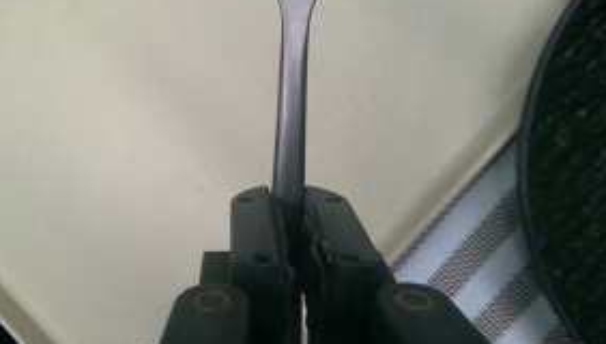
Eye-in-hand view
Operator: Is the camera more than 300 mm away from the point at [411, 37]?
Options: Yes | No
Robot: No
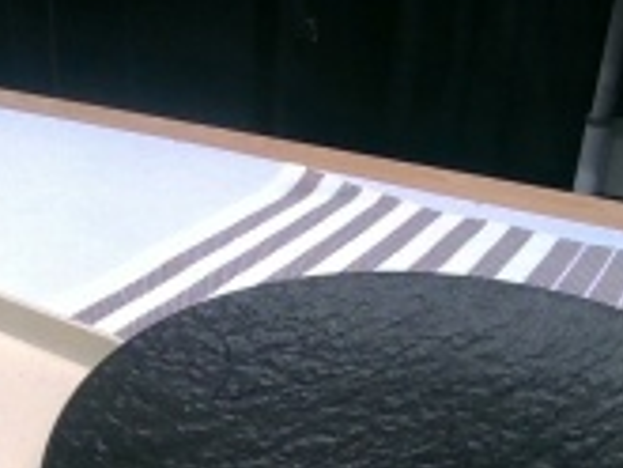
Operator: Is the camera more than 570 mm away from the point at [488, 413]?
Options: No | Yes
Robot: No
